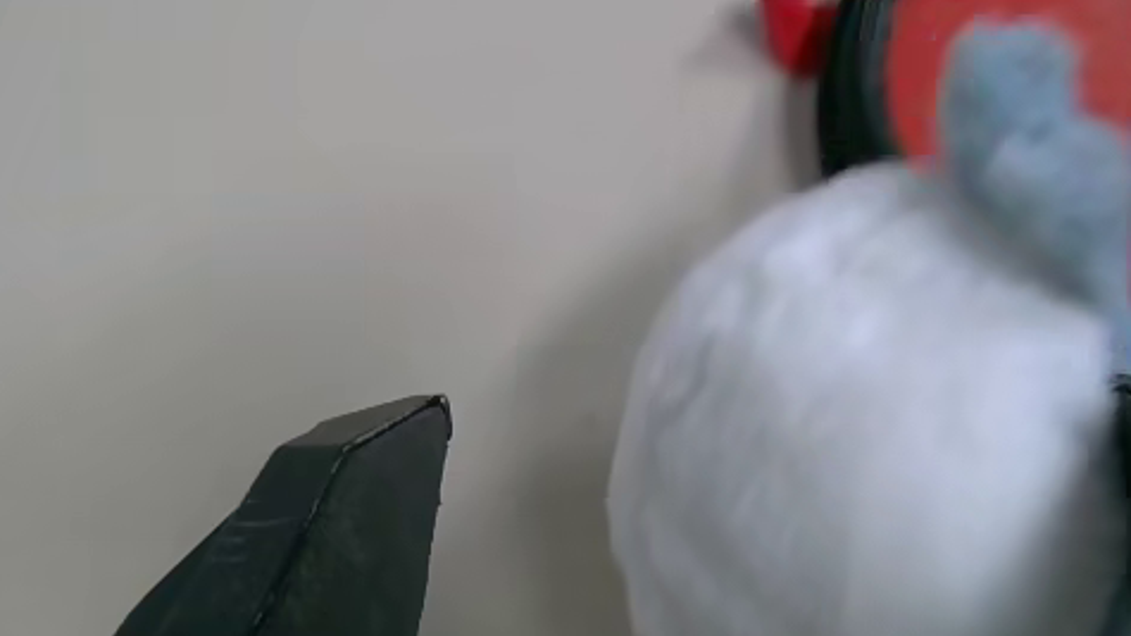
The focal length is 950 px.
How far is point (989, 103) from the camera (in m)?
0.097
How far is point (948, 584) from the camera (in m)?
0.083
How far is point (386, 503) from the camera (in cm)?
8.2
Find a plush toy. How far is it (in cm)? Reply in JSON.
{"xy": [872, 522], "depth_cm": 8.5}
